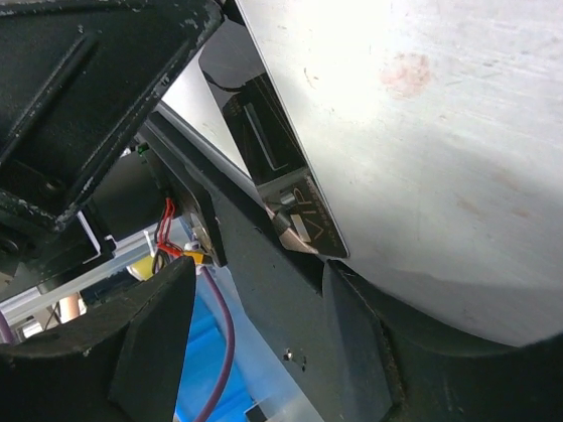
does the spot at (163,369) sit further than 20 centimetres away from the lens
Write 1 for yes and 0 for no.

0

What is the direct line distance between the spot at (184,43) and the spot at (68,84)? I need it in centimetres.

3.6 centimetres

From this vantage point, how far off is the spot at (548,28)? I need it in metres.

0.050 metres

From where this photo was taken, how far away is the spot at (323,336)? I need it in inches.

7.1 inches

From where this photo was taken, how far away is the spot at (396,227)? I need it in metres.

0.098 metres

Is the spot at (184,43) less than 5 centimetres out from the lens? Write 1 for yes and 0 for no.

0

